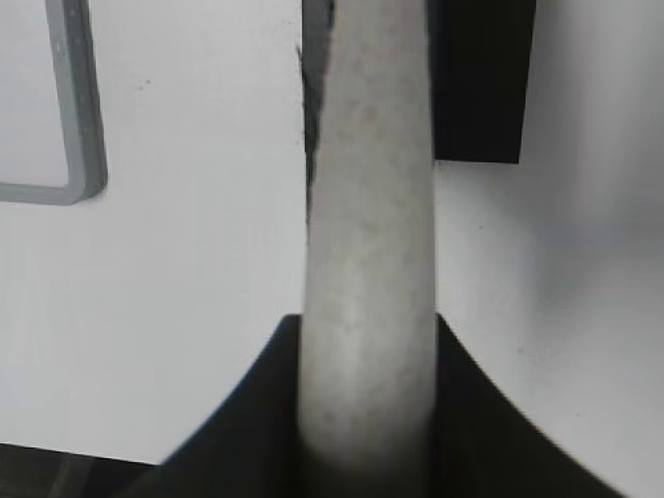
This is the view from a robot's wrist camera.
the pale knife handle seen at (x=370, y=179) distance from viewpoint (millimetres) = 83
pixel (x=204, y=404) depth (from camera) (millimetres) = 306
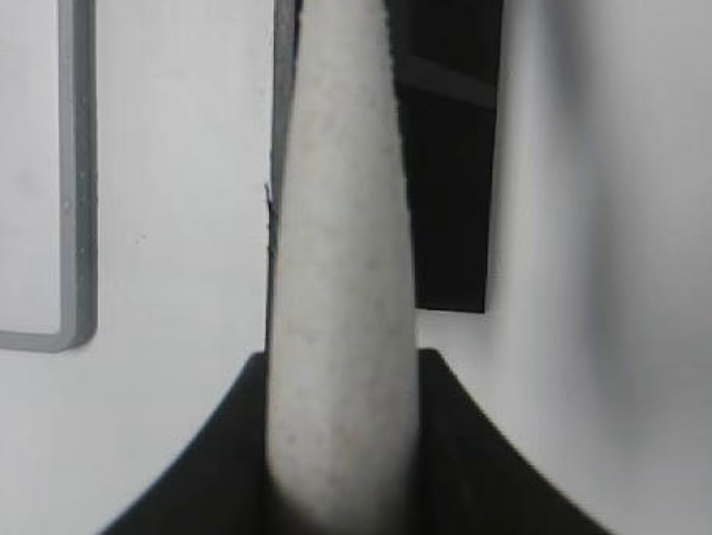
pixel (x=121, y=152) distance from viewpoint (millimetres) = 315
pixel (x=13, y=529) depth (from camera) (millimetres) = 348
